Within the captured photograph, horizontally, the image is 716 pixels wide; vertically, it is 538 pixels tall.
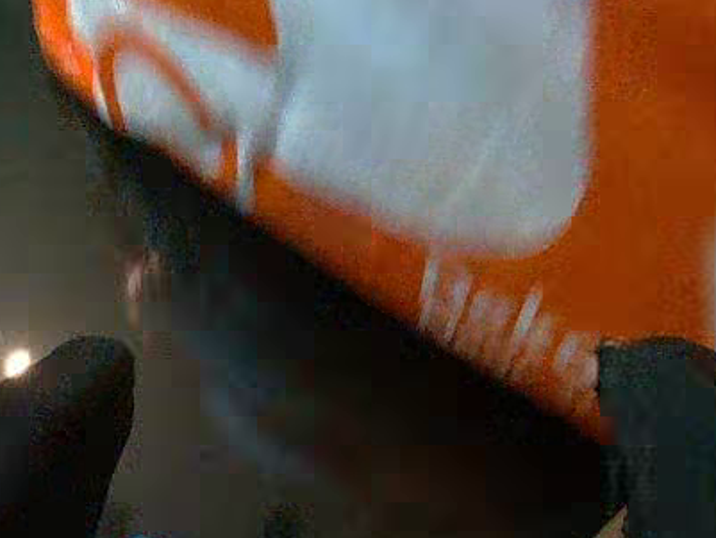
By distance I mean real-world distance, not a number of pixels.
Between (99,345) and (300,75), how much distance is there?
3.89 inches

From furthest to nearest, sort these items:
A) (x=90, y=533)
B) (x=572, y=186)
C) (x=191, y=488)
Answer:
(x=191, y=488) → (x=572, y=186) → (x=90, y=533)

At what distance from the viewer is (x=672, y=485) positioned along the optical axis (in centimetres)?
8.6

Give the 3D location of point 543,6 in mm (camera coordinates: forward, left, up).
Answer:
(125, -31, 44)

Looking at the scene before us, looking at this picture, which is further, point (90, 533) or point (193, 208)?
point (193, 208)

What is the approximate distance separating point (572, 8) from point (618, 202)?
0.04 m

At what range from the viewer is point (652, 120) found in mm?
128

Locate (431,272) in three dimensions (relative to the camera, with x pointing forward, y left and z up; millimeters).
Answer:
(189, -19, -1)

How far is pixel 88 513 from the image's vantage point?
0.08 m

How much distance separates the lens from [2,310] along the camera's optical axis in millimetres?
216

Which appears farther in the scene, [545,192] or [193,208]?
[193,208]

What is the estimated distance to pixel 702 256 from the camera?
14.0 cm

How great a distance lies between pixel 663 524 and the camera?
0.09m

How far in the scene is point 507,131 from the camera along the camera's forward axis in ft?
0.48

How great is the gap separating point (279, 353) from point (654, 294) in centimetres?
11.8

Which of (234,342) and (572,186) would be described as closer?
(572,186)

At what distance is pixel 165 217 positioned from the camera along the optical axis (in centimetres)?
24.1

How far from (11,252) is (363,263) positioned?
0.374ft

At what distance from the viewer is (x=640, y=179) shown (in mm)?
137

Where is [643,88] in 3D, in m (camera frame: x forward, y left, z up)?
(0.125, -0.048, 0.030)

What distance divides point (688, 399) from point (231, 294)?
170 mm

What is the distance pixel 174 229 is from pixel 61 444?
175mm

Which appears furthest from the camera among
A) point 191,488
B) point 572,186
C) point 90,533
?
point 191,488
